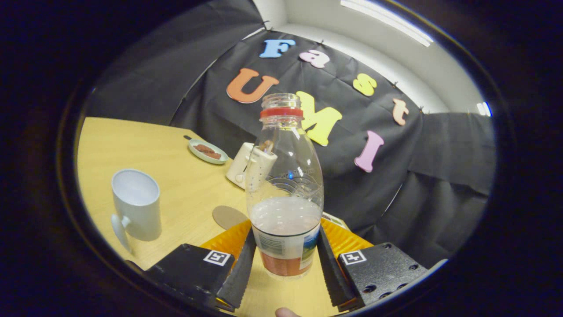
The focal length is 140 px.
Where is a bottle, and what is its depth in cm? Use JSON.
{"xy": [284, 174], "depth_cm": 9.1}
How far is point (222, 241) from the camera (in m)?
0.090
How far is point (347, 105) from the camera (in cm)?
84.0
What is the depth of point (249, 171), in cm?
10.0
